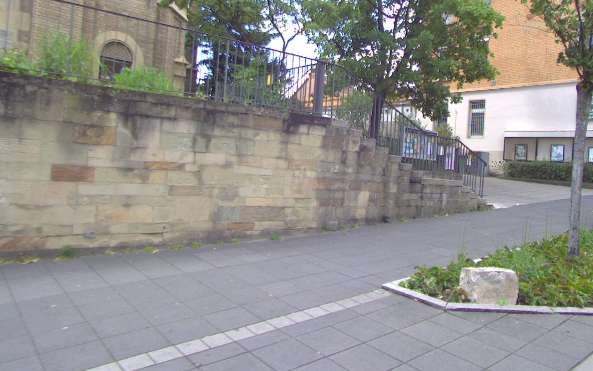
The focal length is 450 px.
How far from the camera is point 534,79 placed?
21.2 metres

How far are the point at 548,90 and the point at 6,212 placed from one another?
22271 mm

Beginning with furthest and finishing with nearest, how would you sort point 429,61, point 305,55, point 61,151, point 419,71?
point 419,71
point 429,61
point 305,55
point 61,151

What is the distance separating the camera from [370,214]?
27.9ft

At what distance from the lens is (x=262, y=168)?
7040mm

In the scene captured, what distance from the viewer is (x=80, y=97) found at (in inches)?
224

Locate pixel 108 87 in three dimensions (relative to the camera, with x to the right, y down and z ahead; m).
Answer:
(-2.42, -1.22, 5.82)

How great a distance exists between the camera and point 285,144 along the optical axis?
7190 millimetres

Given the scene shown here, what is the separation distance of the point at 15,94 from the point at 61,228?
64.0 inches

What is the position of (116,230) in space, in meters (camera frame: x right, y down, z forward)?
(-2.34, 0.56, 6.02)

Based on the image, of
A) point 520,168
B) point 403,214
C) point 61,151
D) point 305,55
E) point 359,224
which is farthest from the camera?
point 520,168

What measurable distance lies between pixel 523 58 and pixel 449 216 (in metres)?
16.1

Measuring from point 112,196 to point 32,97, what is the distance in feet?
4.84

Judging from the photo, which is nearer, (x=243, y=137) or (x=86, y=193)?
(x=86, y=193)

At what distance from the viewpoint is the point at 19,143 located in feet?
17.8

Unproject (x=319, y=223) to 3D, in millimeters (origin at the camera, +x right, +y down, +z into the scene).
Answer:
(404, 620, 7731)

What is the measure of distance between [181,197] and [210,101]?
1.39m

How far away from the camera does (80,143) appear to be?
572cm

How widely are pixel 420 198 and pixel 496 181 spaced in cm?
1108

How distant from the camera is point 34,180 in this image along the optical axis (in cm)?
554

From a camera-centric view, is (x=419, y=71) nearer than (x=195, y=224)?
No

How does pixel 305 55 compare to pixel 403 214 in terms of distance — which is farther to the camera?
pixel 403 214

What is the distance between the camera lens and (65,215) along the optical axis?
5730 mm
